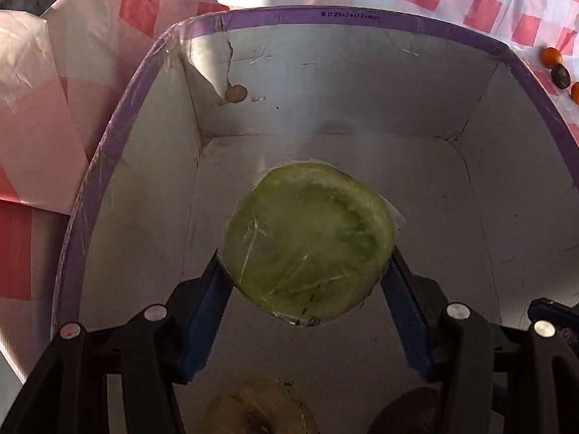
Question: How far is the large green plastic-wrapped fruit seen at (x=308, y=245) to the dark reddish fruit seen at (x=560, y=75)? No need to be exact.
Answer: 51 cm

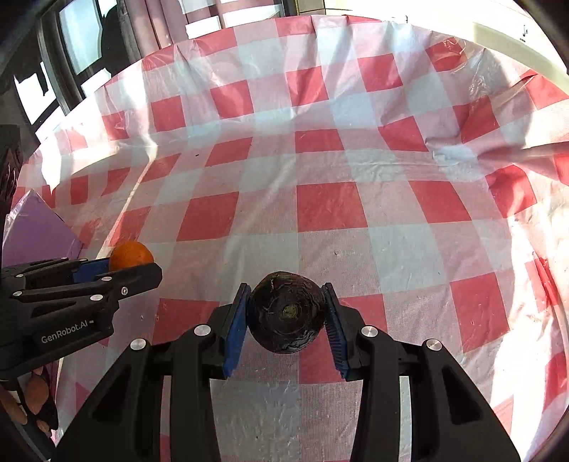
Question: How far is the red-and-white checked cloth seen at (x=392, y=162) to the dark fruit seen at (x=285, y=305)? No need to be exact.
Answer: 20 cm

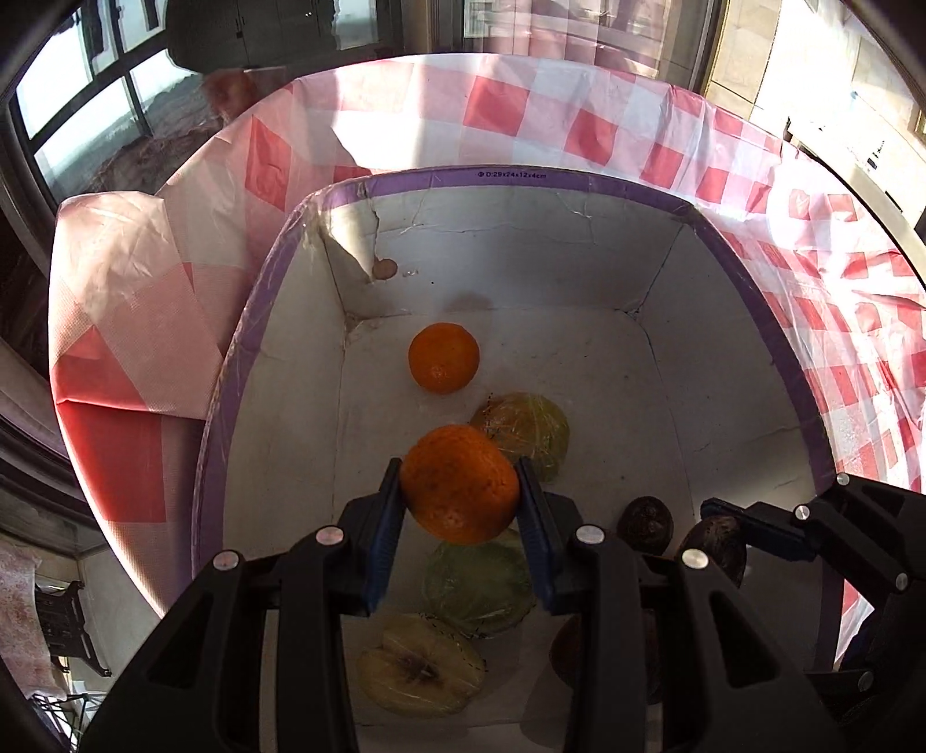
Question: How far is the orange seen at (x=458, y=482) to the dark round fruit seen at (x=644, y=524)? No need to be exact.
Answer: 15 cm

